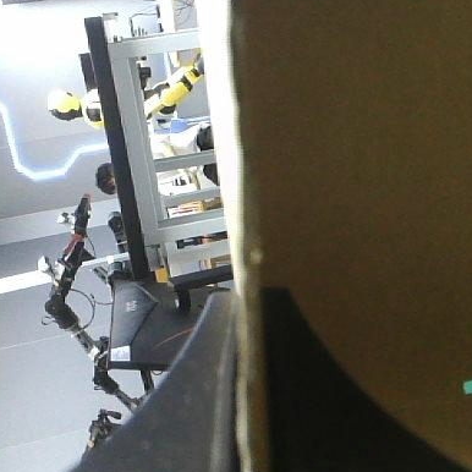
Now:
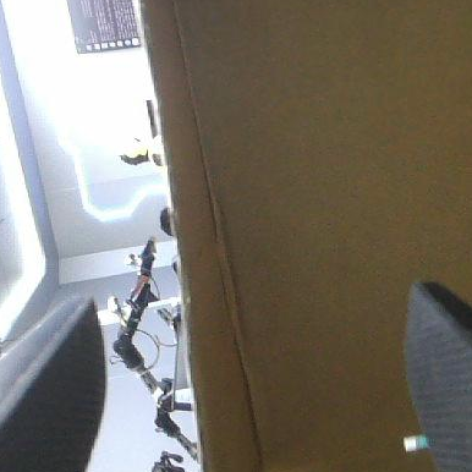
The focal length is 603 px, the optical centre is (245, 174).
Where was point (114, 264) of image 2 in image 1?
[49, 225]
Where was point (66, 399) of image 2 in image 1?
on the gripper
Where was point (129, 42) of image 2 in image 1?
out of view
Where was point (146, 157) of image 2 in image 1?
[79, 112]
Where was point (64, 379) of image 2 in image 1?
on the gripper
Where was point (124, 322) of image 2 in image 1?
[56, 281]
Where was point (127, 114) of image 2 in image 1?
[59, 69]
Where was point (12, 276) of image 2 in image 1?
out of view
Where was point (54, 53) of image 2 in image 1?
out of view
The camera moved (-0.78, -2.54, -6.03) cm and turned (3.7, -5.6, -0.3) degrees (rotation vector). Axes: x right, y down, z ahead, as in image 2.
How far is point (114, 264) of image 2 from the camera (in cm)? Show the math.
Match in image 1: (49, 225)
Lens distortion: small
With the camera's turn undone = (49, 225) rotated by (-3.7, 5.6, 0.3) degrees = (111, 262)
Shift in x = 111 - 114 = -3 px, too small to triangulate
Depth by eye ≈ 528.5 cm
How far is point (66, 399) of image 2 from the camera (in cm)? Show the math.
Match in image 1: it moves with the camera, so can't triangulate
Depth by eye ≈ 9.9 cm
